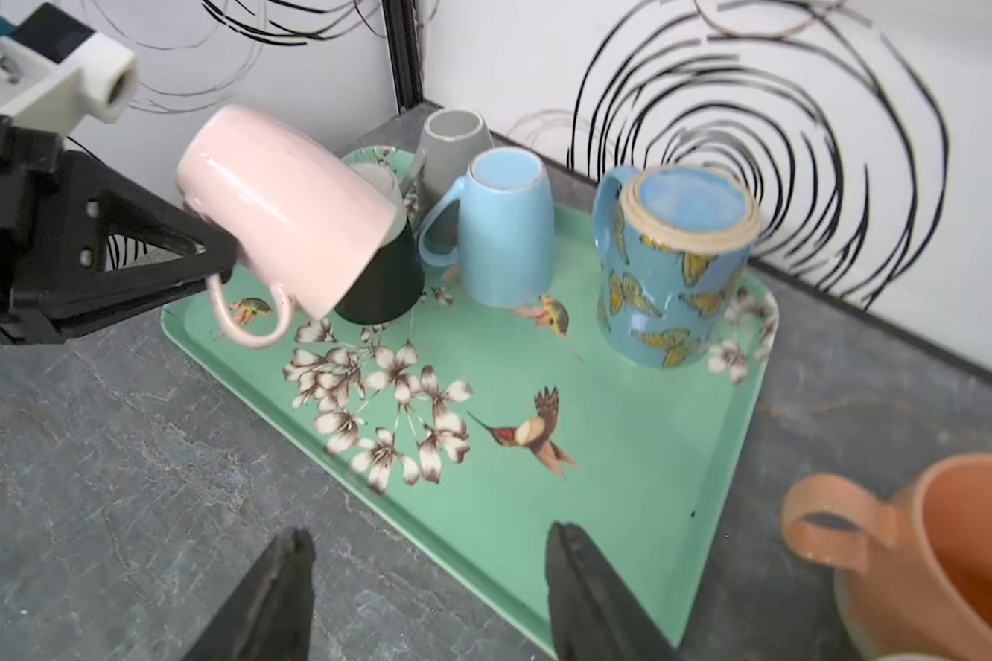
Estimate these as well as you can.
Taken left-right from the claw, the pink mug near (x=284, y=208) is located 7.1 centimeters to the left.
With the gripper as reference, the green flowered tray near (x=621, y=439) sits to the right.
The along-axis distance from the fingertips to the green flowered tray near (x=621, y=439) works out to 18.8 centimeters.
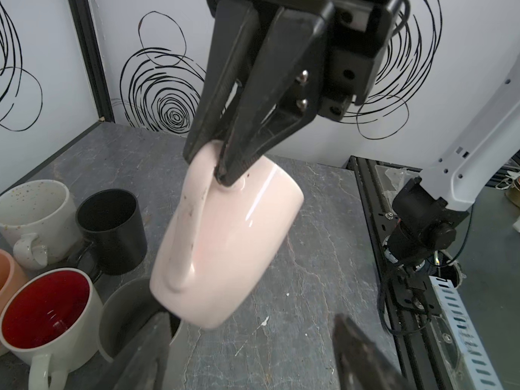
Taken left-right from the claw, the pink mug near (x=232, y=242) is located 0.9 centimeters to the left.
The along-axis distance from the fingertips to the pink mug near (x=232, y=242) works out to 5.3 centimeters.
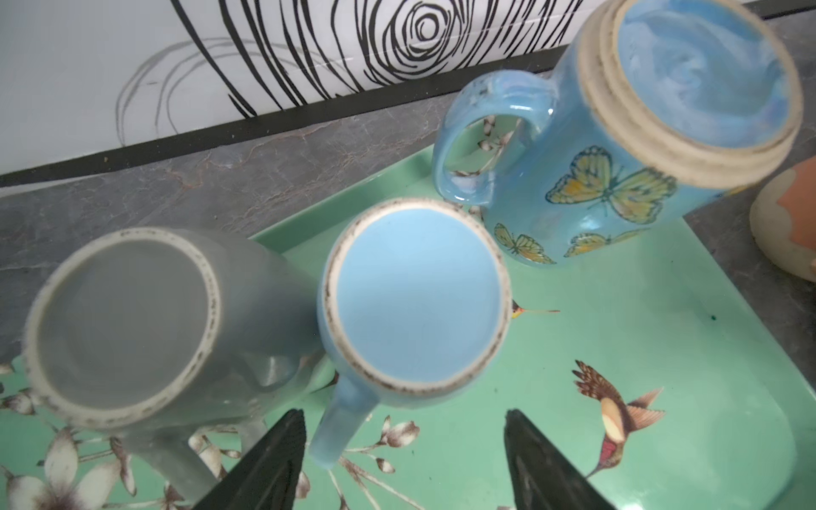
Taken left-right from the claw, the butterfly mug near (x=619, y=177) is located 8.1 centimeters to the right.
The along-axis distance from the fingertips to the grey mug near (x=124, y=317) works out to 0.7 centimeters.
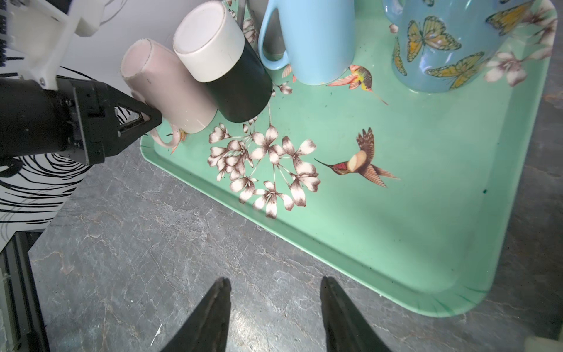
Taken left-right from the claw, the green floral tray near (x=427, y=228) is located 13.8 centimeters to the right.
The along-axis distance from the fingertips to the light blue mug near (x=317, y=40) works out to 18.1 centimeters.
